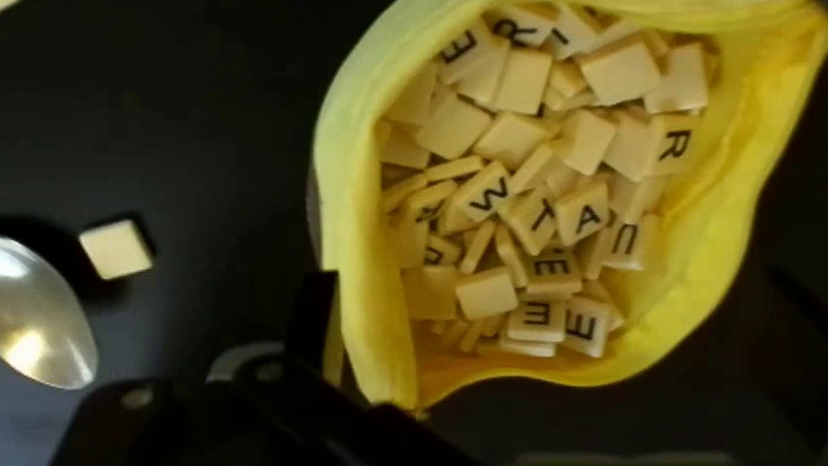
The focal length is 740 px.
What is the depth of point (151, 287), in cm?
26.6
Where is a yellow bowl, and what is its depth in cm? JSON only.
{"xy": [349, 138], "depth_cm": 18.5}
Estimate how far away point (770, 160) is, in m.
0.211
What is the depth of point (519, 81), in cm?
21.3
